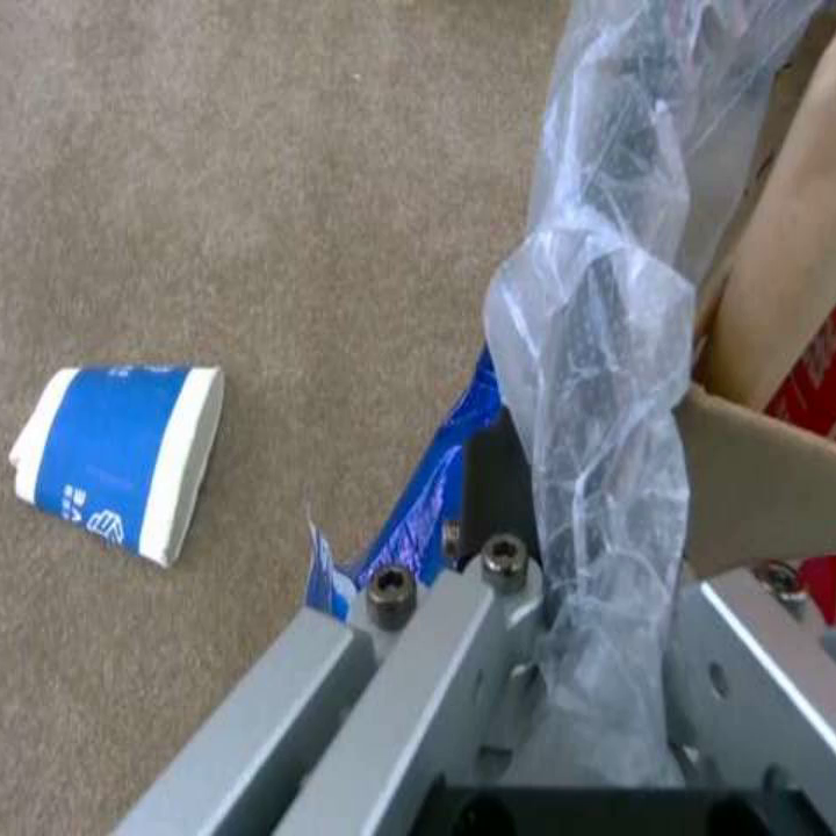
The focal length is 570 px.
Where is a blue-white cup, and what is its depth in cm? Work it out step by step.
Position in the image: (113, 448)
Edges: (28, 420), (203, 471)
Size in pixels = √((203 − 28)² + (471 − 420)²) = 182 px
Physical size ≈ 12.2 cm
Distance = focal length × physical size ÷ size in pixels = 570 × 12.2 ÷ 182 = 38.2 cm
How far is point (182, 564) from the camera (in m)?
0.392
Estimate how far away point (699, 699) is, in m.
0.090
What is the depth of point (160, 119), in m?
0.512
